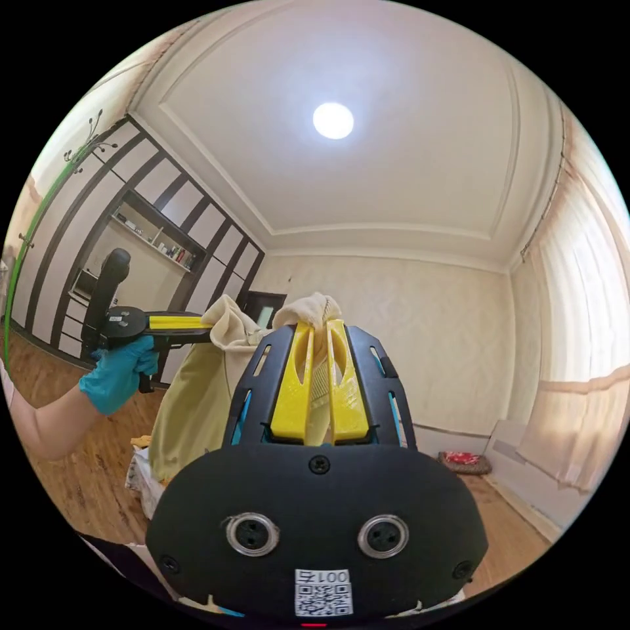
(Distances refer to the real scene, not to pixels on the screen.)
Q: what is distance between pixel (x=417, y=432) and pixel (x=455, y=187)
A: approx. 3.08m
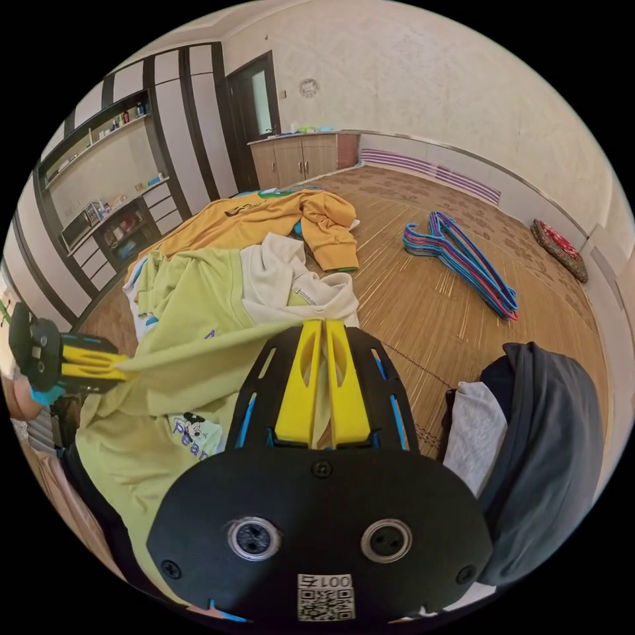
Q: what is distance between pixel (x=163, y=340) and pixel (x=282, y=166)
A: approx. 2.29m
